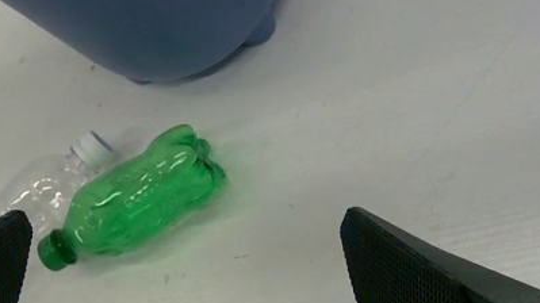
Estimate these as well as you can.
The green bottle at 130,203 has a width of 2.4in.
